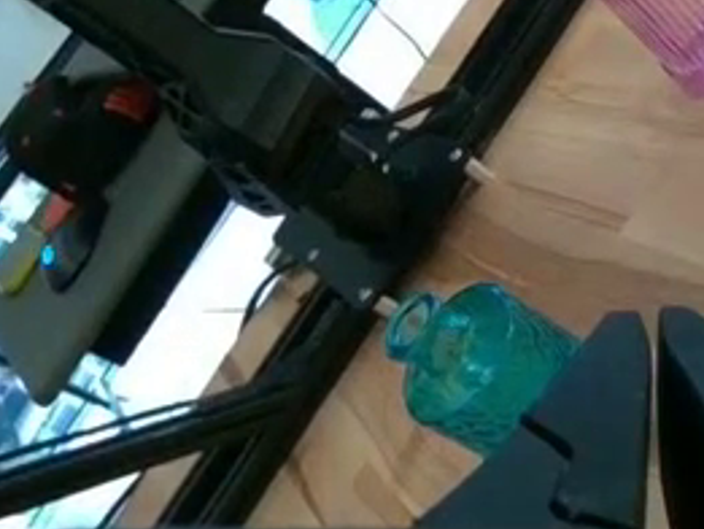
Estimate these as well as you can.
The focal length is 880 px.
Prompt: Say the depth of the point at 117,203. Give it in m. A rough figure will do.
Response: 1.06 m.

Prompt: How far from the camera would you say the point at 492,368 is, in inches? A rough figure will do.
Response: 13 in.

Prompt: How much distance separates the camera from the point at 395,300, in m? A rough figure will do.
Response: 0.59 m.

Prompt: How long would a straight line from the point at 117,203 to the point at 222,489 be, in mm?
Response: 525 mm.

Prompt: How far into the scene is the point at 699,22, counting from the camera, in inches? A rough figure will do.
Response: 16 in.

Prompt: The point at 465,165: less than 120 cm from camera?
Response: Yes.

